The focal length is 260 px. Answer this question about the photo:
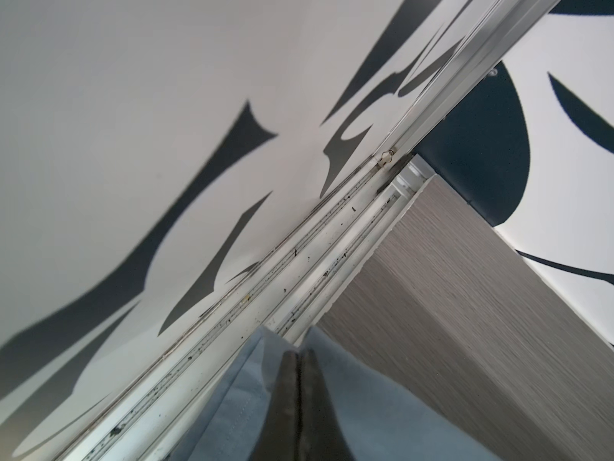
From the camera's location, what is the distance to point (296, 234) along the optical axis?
29.6 cm

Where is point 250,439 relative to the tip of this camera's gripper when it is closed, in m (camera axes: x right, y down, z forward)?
(-0.034, 0.085, 0.083)

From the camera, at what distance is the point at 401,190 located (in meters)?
0.325

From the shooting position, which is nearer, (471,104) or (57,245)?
(57,245)

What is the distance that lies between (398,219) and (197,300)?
0.209 metres

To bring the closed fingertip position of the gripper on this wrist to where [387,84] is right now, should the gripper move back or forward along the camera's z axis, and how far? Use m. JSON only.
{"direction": "forward", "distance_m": 0.037}

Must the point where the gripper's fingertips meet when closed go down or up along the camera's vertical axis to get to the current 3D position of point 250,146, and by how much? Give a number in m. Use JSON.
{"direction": "up", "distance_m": 0.069}

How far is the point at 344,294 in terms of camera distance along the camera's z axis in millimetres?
232

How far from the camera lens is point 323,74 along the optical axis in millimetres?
72

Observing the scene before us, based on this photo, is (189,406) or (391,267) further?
(391,267)

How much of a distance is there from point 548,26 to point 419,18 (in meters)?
0.218

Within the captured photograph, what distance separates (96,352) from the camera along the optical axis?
0.097 metres

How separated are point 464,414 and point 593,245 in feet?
0.758

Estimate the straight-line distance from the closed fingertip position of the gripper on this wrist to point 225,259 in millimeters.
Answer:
72

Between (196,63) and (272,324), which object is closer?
(196,63)

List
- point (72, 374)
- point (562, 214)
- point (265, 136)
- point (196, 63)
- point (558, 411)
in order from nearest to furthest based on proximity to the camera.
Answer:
point (196, 63), point (265, 136), point (72, 374), point (558, 411), point (562, 214)

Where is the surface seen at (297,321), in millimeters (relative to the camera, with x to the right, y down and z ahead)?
(-9, 76, 234)

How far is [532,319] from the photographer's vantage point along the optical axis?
0.285 meters

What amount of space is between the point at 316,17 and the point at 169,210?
0.170 ft

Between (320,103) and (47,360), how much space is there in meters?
0.110

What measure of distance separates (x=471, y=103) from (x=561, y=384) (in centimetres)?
28.1

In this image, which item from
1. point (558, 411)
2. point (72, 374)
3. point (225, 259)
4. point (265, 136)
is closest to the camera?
point (265, 136)

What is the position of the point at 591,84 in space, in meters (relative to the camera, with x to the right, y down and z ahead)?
(0.241, -0.116, 0.224)

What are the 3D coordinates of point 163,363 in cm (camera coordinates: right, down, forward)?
(-12.5, 10.8, 22.3)

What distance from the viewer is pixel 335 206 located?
328 mm

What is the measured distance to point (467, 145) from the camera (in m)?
0.316

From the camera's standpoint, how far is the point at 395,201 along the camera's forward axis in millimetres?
314
